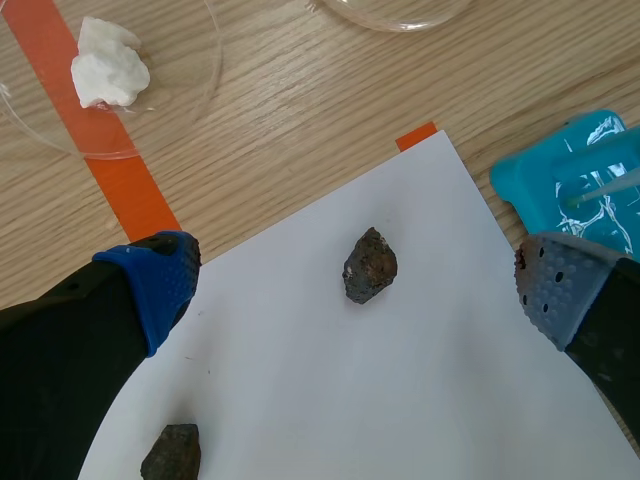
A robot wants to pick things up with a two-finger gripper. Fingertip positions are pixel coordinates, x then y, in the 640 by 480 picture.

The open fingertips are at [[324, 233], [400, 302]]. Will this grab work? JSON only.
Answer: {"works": true}

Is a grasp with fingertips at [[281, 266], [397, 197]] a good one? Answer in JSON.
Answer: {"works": false, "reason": "slips"}

